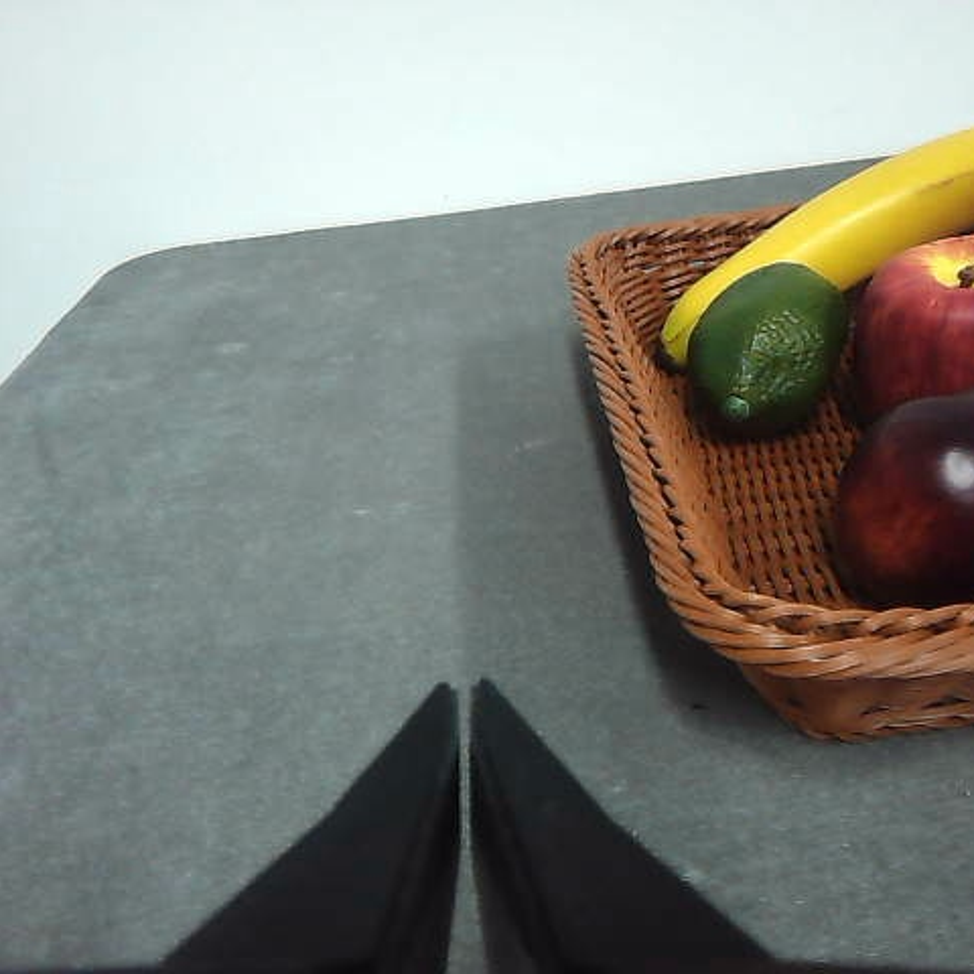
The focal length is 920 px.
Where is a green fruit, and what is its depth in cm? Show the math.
Location: (768, 343)
Endpoints: (719, 423), (813, 273)
Size in pixels = sqrt((813 - 719)**2 + (423 - 273)**2) = 177 px
Physical size ~ 7.0 cm
Distance from the camera = focal length * physical size / size in pixels = 920 * 7.0 / 177 = 36.4 cm
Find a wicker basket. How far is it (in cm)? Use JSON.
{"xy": [731, 516], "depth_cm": 32.7}
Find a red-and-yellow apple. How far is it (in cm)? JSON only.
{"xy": [966, 313], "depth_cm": 30.2}
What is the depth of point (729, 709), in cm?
26.7
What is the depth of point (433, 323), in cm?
53.3
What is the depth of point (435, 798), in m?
0.093
